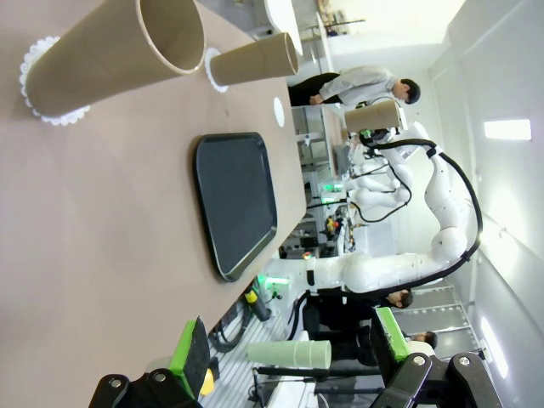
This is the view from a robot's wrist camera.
Query: Tell me the distance between point (501, 41) and point (253, 303). In m, please. Return JSON.
Result: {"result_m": 2.87}
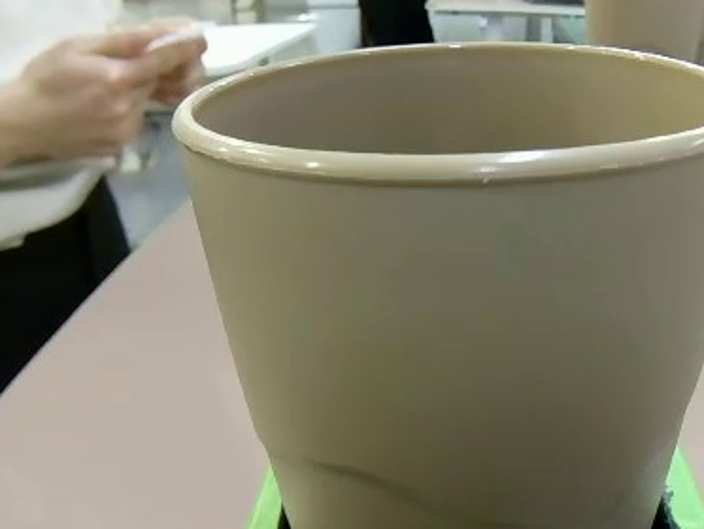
Query: Tell me the distance between point (682, 176) and point (452, 471). In m, please. Return JSON.
Result: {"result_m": 0.04}
